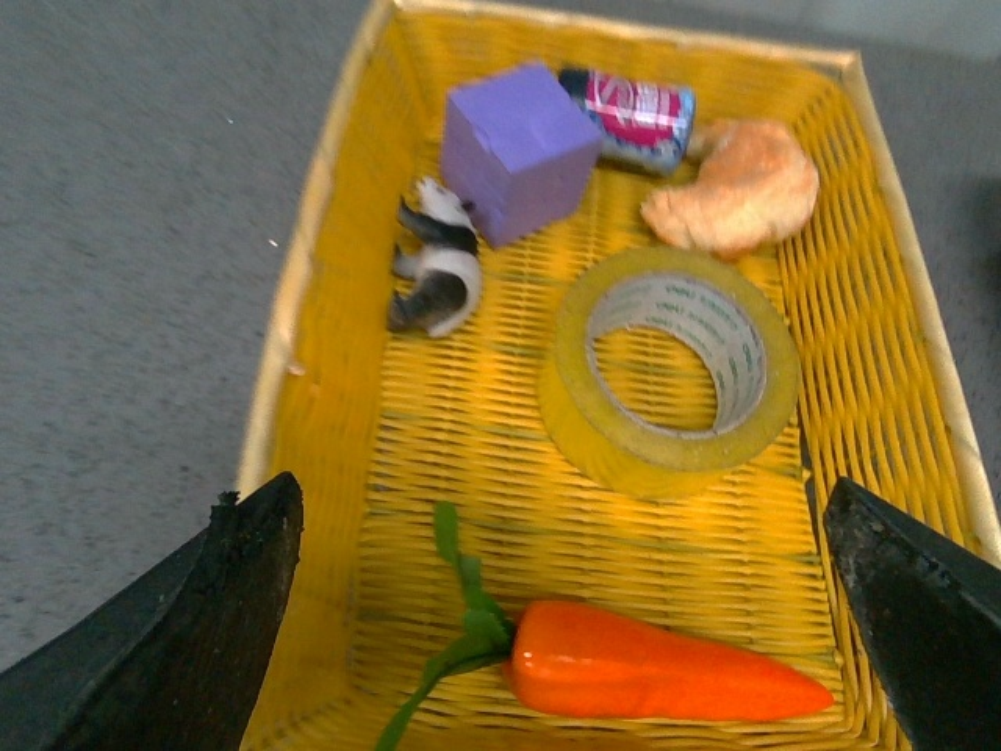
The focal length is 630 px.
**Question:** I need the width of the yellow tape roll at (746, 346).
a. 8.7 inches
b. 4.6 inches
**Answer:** b

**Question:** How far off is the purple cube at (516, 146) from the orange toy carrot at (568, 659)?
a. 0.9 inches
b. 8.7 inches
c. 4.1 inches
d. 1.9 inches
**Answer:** b

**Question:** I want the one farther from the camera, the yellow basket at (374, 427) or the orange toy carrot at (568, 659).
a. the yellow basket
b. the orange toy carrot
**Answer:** a

